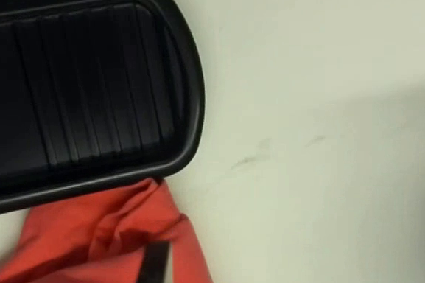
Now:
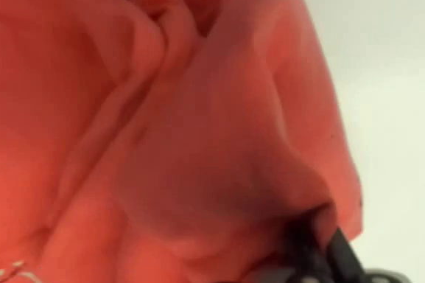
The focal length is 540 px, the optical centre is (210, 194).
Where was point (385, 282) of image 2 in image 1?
on the gripper
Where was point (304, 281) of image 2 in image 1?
on the gripper
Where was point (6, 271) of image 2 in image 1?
out of view
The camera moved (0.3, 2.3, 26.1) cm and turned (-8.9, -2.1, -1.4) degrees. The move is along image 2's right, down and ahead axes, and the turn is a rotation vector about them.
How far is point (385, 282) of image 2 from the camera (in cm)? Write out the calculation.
Same point in image 1: it moves with the camera, so can't triangulate
Depth by eye ≈ 12.7 cm
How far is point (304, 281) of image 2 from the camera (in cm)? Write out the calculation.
Same point in image 1: it moves with the camera, so can't triangulate
Depth by eye ≈ 12.7 cm
